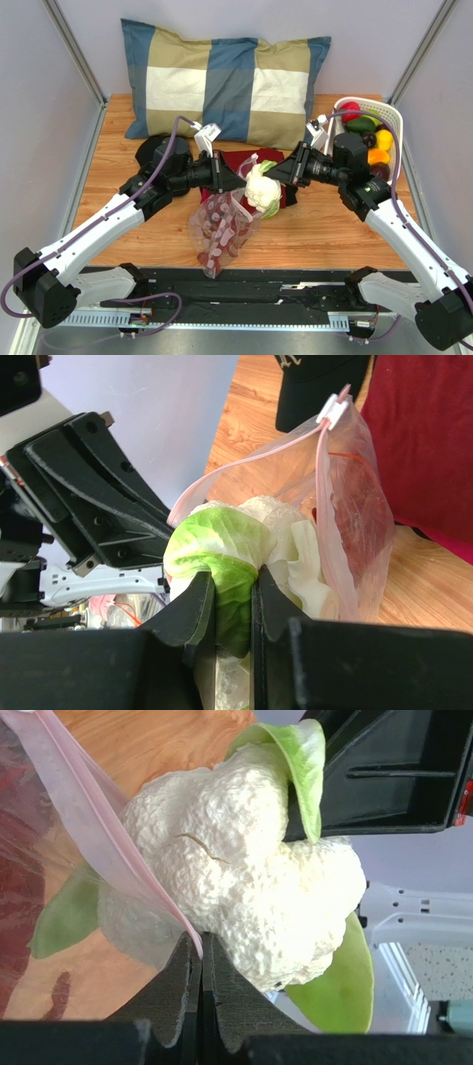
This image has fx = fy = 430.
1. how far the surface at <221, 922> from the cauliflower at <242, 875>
1.7 cm
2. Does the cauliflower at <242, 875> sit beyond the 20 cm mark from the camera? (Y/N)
N
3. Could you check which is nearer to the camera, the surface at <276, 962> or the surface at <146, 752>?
the surface at <276, 962>
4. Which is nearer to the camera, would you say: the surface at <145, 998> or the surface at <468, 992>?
the surface at <145, 998>
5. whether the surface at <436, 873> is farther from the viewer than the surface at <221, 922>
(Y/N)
Y
